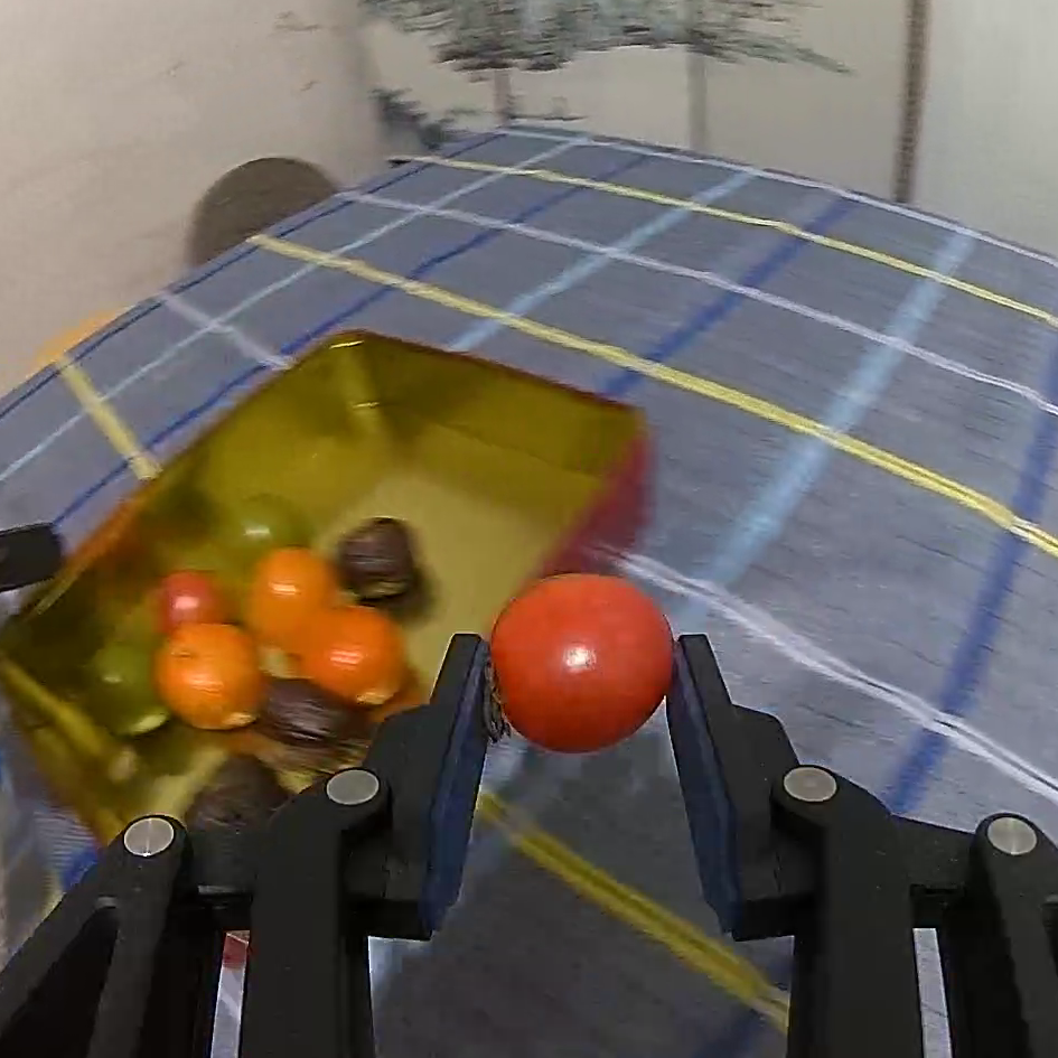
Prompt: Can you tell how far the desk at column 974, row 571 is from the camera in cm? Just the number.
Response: 24.4

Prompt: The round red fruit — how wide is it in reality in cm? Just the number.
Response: 2.9

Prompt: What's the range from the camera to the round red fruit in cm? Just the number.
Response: 10.2

